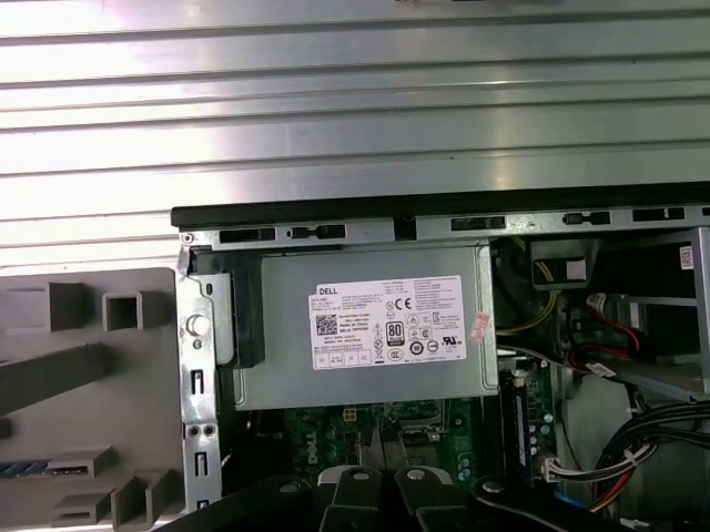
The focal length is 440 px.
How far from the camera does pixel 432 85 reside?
15.26 inches

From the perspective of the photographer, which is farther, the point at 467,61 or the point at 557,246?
the point at 467,61

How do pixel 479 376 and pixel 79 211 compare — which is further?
pixel 79 211

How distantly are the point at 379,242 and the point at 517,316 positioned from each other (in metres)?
0.212

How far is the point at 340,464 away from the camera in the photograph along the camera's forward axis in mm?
353

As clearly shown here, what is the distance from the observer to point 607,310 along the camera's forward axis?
0.307 m

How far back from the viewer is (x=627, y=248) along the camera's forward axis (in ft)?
0.934

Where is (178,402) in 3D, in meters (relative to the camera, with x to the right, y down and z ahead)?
(-0.150, 0.111, 0.368)

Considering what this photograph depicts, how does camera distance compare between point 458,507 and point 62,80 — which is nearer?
point 458,507

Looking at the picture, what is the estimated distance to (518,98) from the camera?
0.389 meters

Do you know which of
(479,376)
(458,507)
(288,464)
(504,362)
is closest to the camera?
(458,507)

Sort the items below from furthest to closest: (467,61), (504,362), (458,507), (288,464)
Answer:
(467,61) > (504,362) > (288,464) > (458,507)

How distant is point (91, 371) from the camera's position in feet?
1.156

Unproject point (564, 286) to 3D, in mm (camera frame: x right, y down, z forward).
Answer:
(110, 8, 230)

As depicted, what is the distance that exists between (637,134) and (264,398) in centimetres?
39.1

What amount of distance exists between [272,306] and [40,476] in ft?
0.894

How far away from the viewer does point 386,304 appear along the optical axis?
8.69 inches

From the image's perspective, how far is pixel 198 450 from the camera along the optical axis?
0.202 m

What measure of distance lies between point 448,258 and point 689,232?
129 mm

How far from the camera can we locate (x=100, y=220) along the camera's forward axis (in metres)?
0.377

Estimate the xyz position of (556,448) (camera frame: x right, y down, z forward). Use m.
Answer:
(0.168, 0.148, 0.363)

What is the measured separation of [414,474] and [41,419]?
38.4 cm
